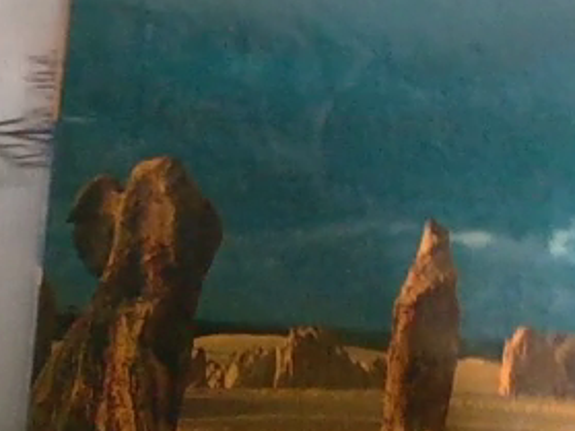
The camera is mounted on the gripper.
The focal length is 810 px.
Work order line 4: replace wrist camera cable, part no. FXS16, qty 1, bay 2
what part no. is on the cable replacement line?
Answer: The part number is FXS16.
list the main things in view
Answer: Upright rocks, sandy ground, dark teal sky, small white clouds, pale strip with thin dark lines
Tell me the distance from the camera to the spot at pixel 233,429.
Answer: About 9.4 centimetres.
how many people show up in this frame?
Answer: None
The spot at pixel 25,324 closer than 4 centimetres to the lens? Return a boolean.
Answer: False
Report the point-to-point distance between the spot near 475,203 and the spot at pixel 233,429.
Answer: About 4.0 centimetres.
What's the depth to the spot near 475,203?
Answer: About 10.0 centimetres.
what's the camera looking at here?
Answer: A close view of what looks like a printed desert scene, with upright orange-brown rocks on sandy ground under a dark teal sky, and a pale strip along the left edge.
